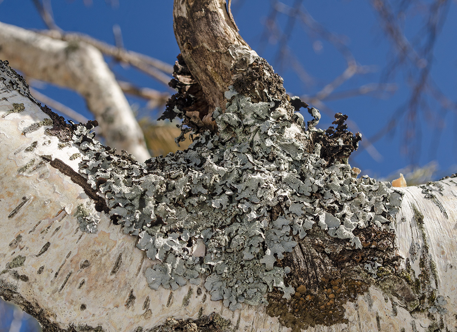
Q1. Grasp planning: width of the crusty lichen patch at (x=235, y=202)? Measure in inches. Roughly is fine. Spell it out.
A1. five inches

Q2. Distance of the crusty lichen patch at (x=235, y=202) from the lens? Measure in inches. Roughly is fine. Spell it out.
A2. seven inches

